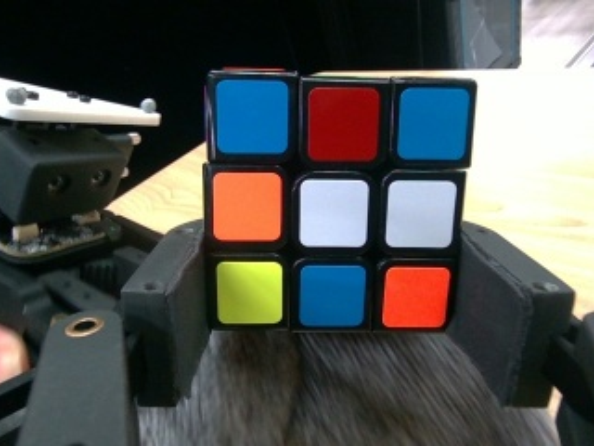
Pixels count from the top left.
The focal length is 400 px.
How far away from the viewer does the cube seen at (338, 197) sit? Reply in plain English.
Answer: About 8.5 cm.
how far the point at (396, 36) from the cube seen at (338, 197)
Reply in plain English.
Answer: Straight line: 147.2 cm.
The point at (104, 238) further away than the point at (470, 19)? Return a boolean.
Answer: false
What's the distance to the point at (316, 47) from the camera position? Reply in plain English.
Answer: That's 145.4 cm.
